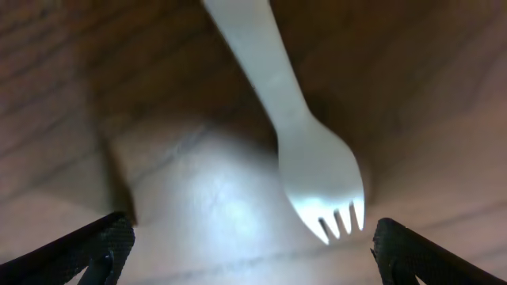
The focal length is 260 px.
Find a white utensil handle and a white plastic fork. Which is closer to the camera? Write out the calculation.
White utensil handle: pixel (243, 18), depth ~ 7.7 cm
White plastic fork: pixel (319, 169), depth ~ 9.8 cm
Depths: 7.7 < 9.8
Answer: white utensil handle
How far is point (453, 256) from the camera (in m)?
0.066
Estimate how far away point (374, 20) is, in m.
0.079
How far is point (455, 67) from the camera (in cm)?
8.7
